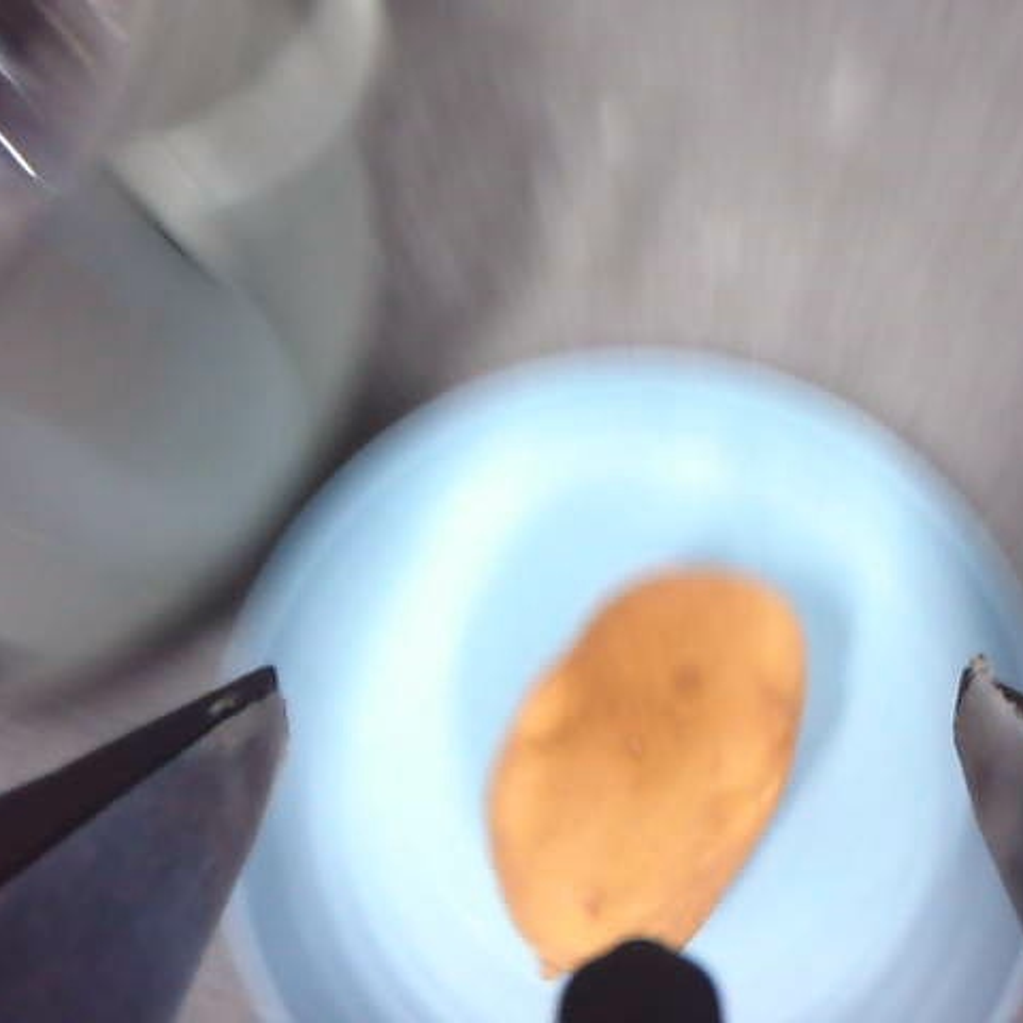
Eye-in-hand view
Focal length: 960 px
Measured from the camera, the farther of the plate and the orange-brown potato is the plate.
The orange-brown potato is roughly 57 millimetres across.
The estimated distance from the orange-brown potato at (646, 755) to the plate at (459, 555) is 95 millimetres.
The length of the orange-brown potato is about 91 millimetres.
